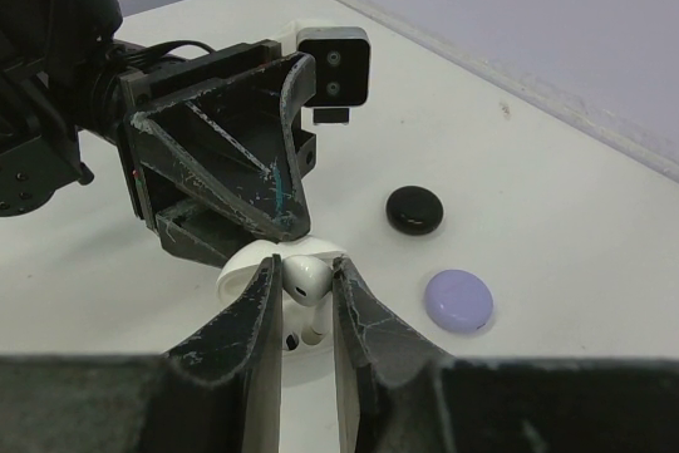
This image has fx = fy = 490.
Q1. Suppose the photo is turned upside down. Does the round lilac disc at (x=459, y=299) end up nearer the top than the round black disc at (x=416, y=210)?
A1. yes

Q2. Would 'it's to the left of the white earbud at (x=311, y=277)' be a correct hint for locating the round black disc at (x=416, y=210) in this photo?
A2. no

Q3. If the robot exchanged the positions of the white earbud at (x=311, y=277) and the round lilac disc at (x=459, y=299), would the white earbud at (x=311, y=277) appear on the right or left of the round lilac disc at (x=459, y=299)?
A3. right

